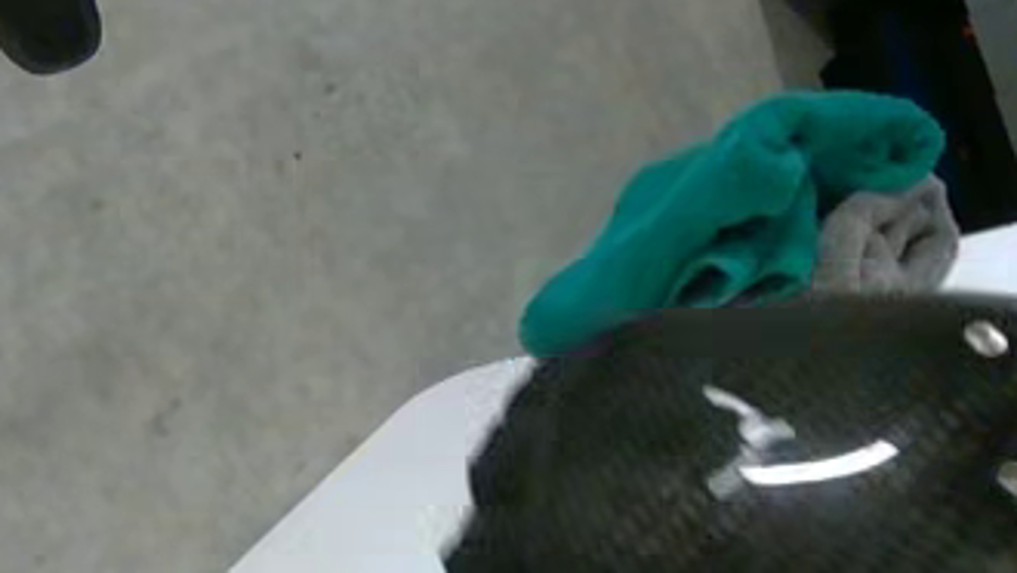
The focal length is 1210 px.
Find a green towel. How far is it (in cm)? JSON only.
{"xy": [716, 223], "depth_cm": 58.1}
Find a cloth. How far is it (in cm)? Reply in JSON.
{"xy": [889, 244], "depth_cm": 63.6}
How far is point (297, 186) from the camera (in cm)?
93.0
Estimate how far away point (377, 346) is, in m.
0.959
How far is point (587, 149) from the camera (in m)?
1.264
